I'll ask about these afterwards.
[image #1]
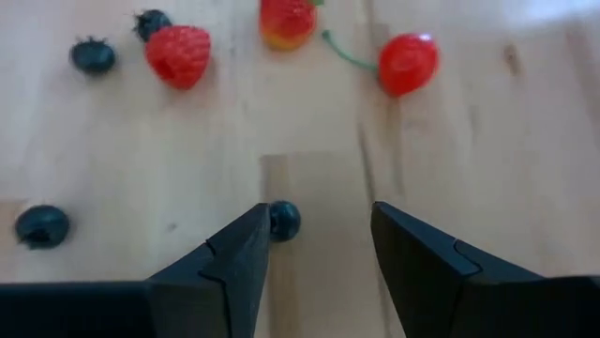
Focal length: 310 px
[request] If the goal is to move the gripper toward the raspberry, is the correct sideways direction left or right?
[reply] left
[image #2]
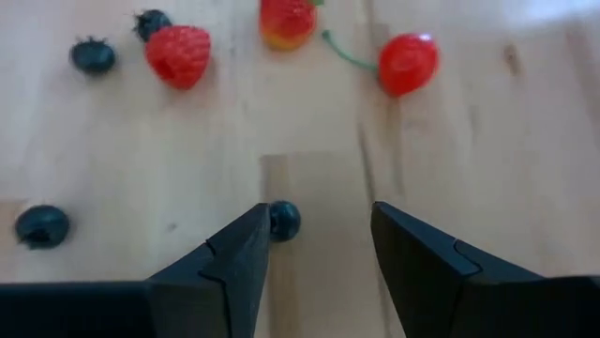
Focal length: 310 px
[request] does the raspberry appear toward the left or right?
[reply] left
